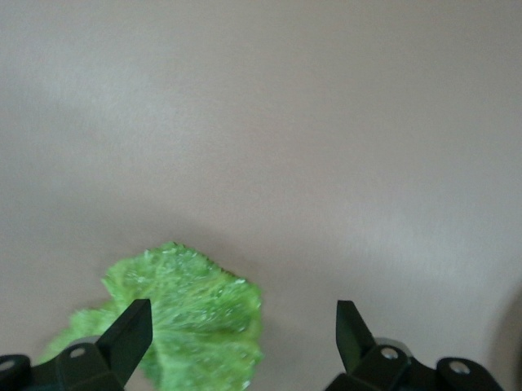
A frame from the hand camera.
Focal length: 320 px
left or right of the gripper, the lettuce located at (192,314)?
left
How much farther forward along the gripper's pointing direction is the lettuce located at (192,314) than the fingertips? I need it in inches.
2.5
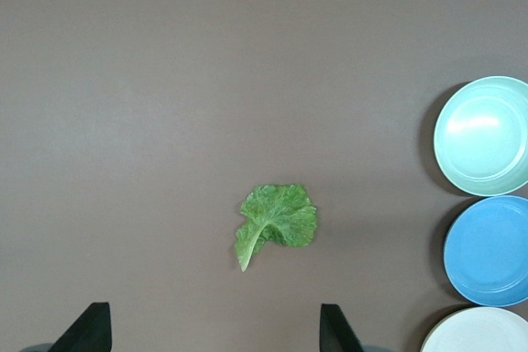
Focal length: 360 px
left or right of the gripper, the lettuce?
right
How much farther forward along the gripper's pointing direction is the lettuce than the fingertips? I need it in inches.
17.4
